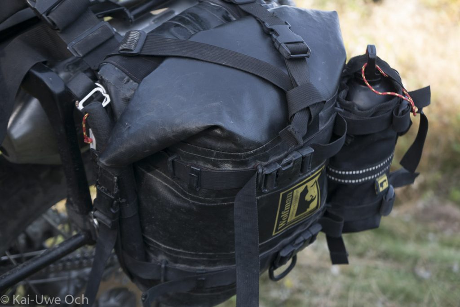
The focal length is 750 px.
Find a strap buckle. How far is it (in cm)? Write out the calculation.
Location: (293, 252)
Edge pixels: (270, 278), (319, 224)
Size in the image = sqrt((319 - 270)^2 + (278 - 224)^2) = 73 px
Real size ≈ 10.4 cm
Depth = focal length * real size / size in the image = 750 * 10.4 / 73 = 106.8 cm
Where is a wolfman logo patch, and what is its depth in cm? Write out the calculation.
Location: (298, 202)
Edge pixels: (273, 234), (324, 167)
Size in the image = sqrt((324 - 273)^2 + (234 - 167)^2) = 84 px
Real size ≈ 11.2 cm
Depth = focal length * real size / size in the image = 750 * 11.2 / 84 = 100.0 cm
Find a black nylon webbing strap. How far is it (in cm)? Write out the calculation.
Location: (212, 57)
Edge pixels: (128, 34), (288, 76)
Size in the image = sqrt((288 - 128)^2 + (76 - 34)^2) = 165 px
Real size ≈ 19.8 cm
Depth = focal length * real size / size in the image = 750 * 19.8 / 165 = 90.0 cm
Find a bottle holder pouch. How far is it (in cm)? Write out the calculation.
Location: (365, 151)
Edge pixels: (357, 230), (378, 58)
Size in the image = sqrt((378 - 357)^2 + (230 - 58)^2) = 173 px
Real size ≈ 24.4 cm
Depth = focal length * real size / size in the image = 750 * 24.4 / 173 = 105.8 cm
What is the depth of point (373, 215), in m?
1.15
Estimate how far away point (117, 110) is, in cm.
90.2
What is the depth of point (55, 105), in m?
0.95
